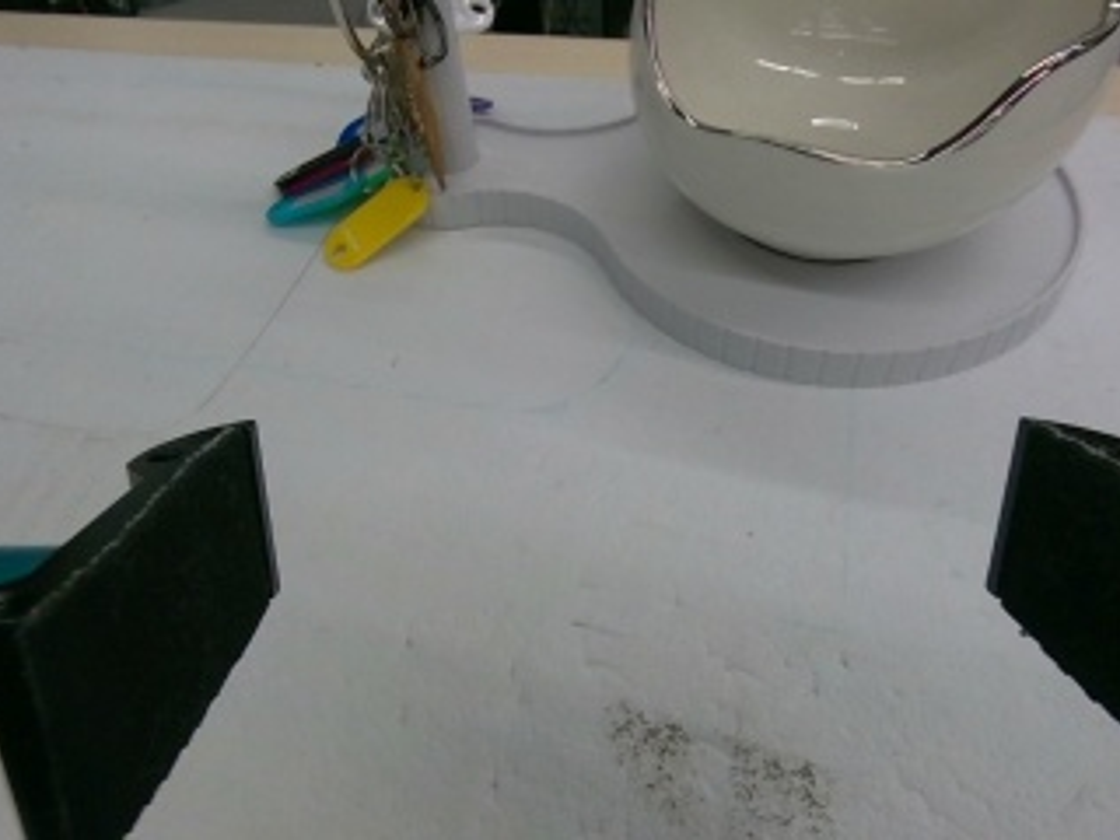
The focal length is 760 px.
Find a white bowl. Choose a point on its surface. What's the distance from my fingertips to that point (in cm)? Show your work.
Where the fingertips would meet: pixel (608, 463), depth ≈ 11.2 cm
White bowl: pixel (855, 120), depth ≈ 27.2 cm
Forward = object depth - fingertip depth = 27.2 - 11.2 = 16.0 cm
Right of the fingertips ≈ 10.2 cm
Down from the fingertips ≈ -11.4 cm
Straight-line distance = √(forward² + right² + down²) = √(16.0² + 10.2² + (-11.4)²) = 22.1 cm
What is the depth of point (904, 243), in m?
0.215
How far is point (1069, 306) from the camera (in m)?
0.250
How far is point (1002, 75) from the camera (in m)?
0.249
